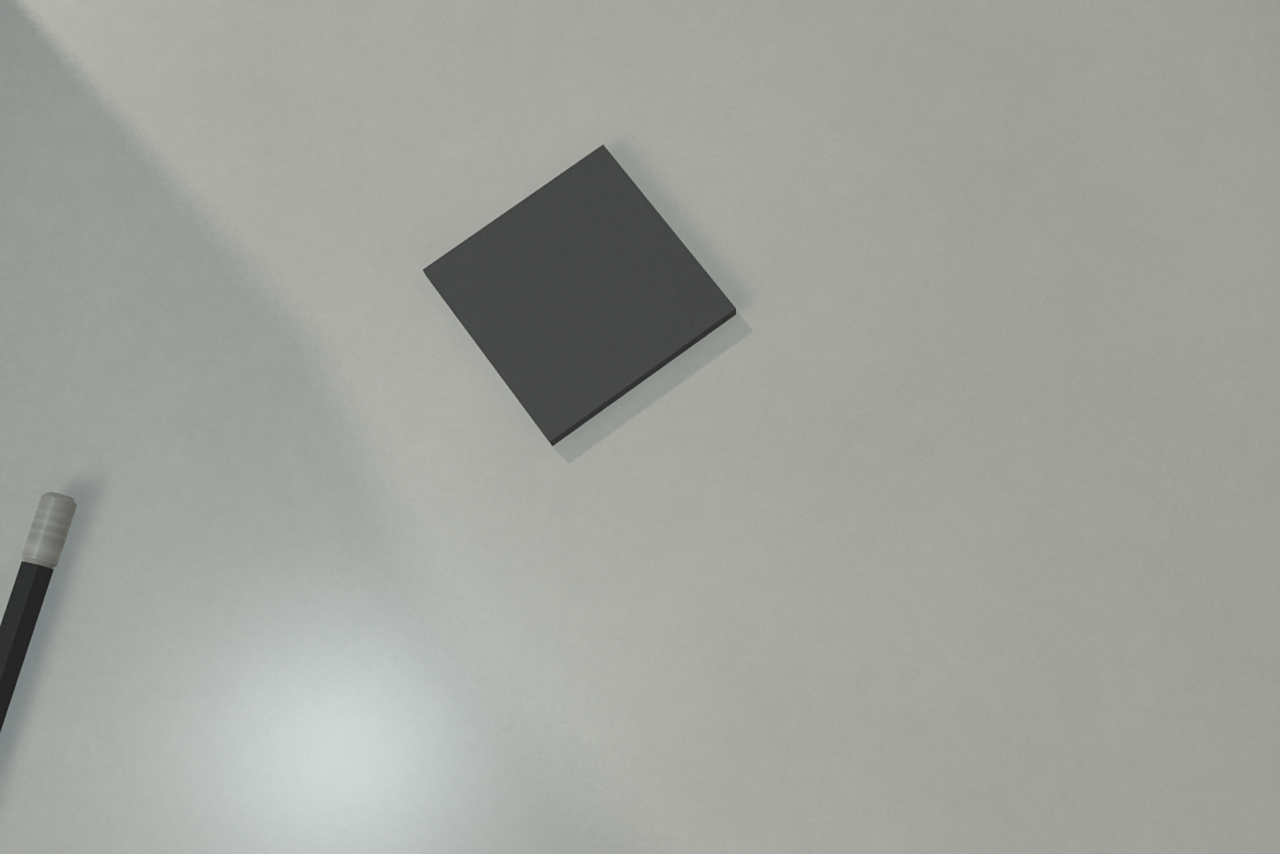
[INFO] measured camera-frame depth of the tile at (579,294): 12 in
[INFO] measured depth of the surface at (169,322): 12 in
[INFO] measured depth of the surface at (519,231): 12 in
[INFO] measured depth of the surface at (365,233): 12 in
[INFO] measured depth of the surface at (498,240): 12 in
